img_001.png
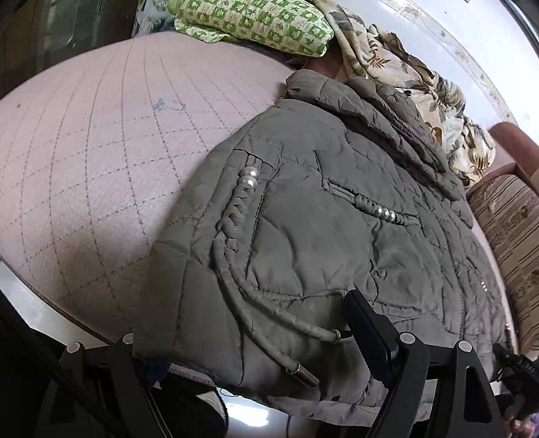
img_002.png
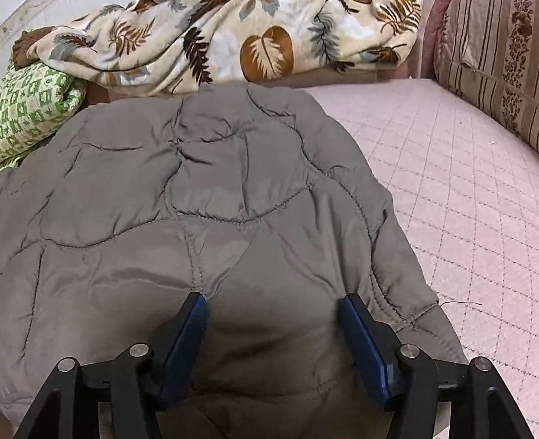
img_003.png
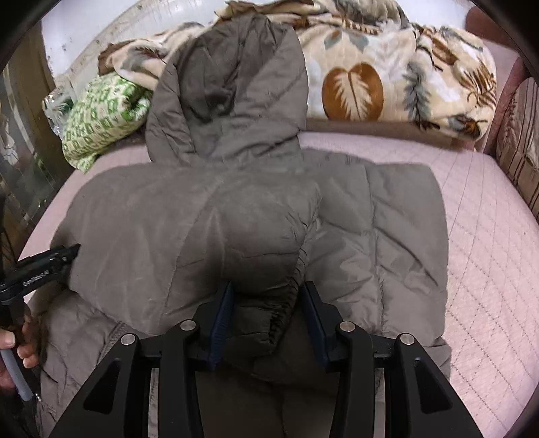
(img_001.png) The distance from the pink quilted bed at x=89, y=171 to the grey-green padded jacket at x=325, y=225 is 170 mm.
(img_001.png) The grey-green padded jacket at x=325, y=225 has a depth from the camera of 135 mm.
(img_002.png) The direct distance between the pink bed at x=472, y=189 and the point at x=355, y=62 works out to 351 mm.
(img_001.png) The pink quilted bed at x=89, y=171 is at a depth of 120 mm.
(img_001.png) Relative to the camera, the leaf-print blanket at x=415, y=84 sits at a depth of 529 mm.
